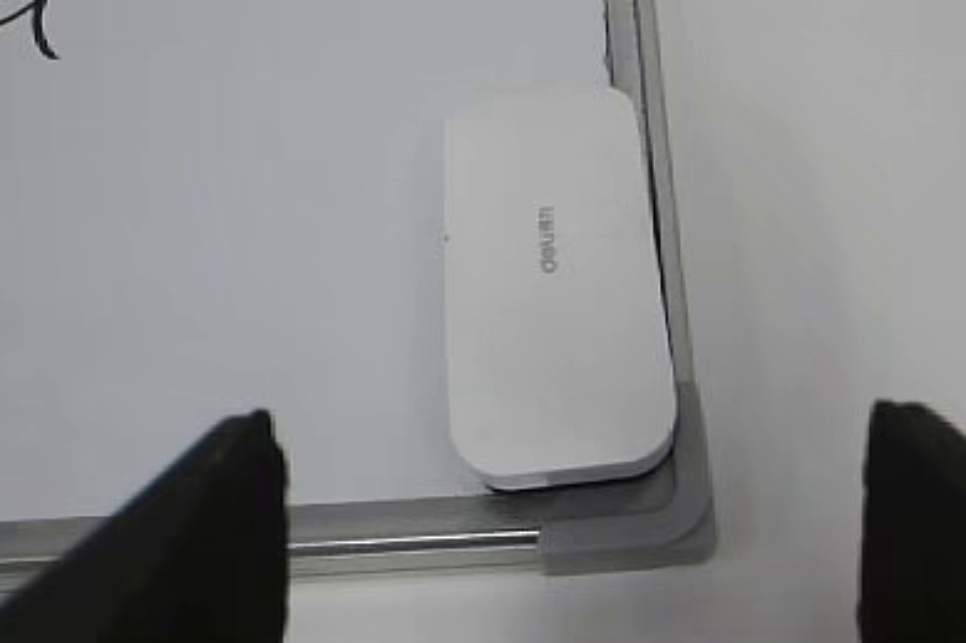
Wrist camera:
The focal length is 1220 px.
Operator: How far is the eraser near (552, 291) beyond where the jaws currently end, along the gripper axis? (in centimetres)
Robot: 22.5cm
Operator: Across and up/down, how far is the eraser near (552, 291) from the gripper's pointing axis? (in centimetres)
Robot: left: 0.1cm / down: 9.4cm
